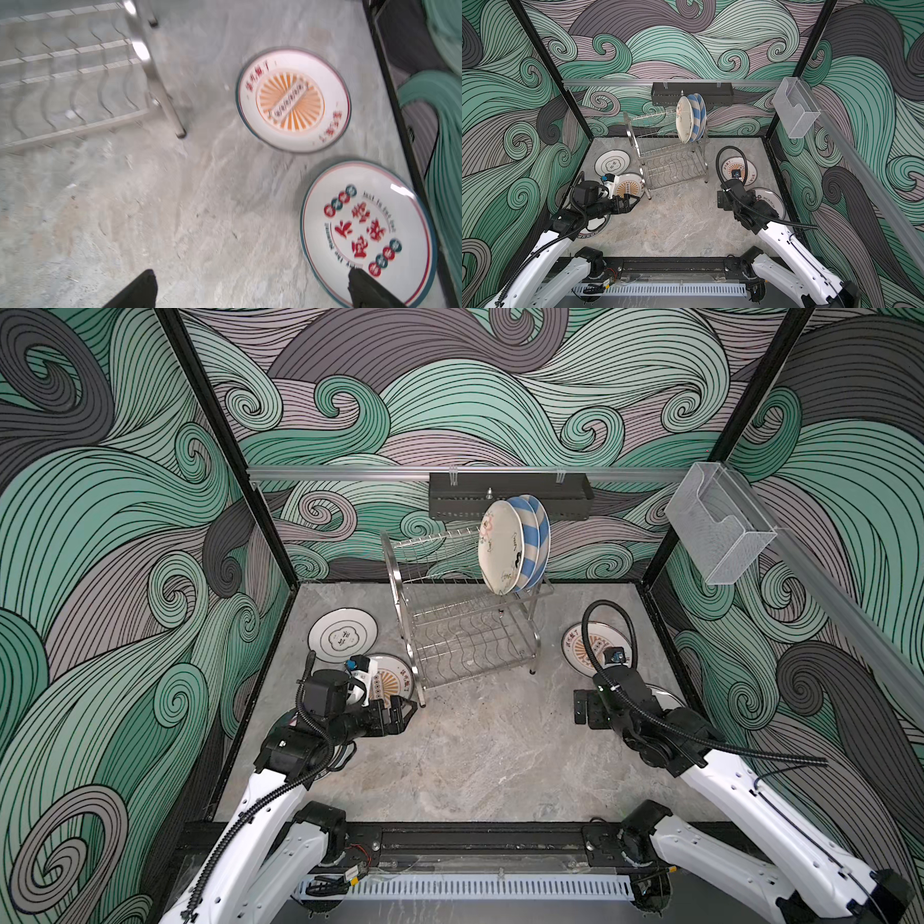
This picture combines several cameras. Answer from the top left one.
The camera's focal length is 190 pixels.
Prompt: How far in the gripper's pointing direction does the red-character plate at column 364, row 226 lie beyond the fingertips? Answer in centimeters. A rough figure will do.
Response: 16 centimeters.

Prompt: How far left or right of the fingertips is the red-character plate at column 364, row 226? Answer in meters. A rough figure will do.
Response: Right by 0.17 meters.

